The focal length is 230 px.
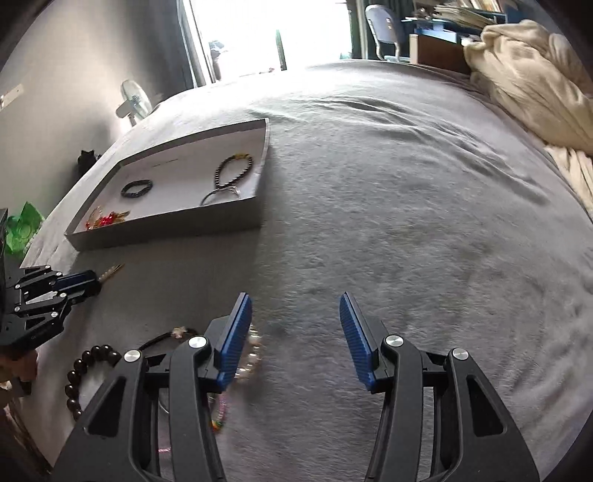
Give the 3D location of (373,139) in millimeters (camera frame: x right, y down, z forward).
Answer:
(111, -144, 281)

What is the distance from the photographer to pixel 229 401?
11.2cm

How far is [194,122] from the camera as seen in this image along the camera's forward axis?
462 mm

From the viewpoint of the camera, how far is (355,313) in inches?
3.84

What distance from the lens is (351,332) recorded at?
0.307 ft

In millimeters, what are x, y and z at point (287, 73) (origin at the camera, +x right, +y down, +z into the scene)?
(-22, -656, 707)

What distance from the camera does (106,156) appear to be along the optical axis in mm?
483

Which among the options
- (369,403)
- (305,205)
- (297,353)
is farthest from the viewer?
(305,205)

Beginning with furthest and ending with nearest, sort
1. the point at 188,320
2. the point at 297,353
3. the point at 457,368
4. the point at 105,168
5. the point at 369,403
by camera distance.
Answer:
the point at 105,168, the point at 188,320, the point at 297,353, the point at 369,403, the point at 457,368

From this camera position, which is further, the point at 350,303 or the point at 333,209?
the point at 333,209

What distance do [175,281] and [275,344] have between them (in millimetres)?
103

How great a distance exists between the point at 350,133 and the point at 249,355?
30.8 centimetres

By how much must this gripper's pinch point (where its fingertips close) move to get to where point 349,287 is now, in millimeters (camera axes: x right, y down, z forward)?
(37, -6, 23)

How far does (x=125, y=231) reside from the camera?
195 millimetres

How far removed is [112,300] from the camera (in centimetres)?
16.7

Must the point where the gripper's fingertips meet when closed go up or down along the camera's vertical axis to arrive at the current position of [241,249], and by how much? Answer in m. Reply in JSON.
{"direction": "up", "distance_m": 0.032}

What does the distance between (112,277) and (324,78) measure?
2.432ft

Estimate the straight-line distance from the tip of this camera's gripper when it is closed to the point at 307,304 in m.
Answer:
0.022

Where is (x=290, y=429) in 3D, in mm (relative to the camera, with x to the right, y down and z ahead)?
(-2, 105, 97)

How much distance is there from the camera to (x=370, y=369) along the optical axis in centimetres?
6.9

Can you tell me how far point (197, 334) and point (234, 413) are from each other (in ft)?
0.203

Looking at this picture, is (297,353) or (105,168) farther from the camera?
(105,168)

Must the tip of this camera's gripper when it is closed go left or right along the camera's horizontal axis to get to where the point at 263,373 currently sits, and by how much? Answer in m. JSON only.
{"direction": "left", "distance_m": 0.019}

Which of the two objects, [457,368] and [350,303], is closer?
[457,368]

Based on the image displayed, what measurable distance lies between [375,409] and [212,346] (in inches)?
3.84

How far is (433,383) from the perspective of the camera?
0.061m

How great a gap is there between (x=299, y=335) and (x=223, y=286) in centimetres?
6.9
